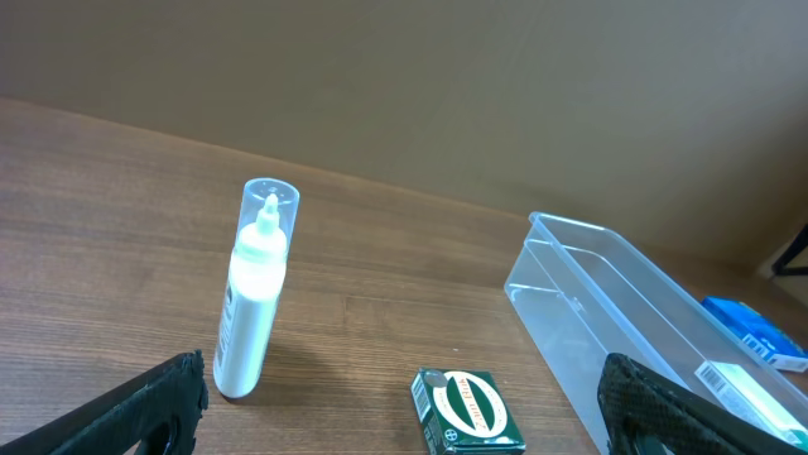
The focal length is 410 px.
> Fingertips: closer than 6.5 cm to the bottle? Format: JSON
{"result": false}
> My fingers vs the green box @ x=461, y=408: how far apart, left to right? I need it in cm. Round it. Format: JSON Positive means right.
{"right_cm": 4}
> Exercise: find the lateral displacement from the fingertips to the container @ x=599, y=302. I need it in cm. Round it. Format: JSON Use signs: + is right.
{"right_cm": 17}
